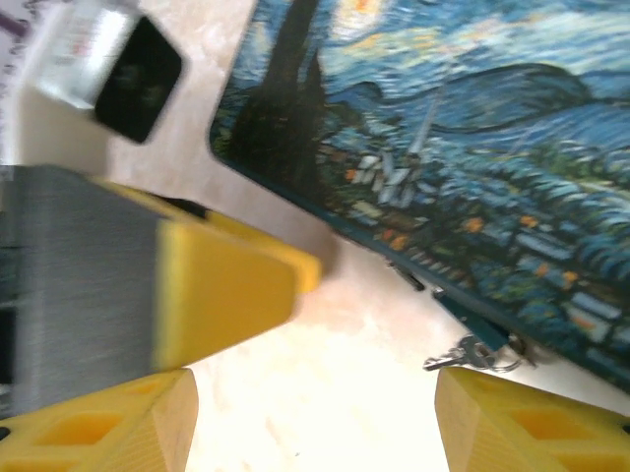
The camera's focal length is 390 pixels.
In order to align with the key @ column 471, row 353, should the arm translate left or right?
Right!
Depth estimate for the key @ column 471, row 353, please.
Looks like 0.14 m.
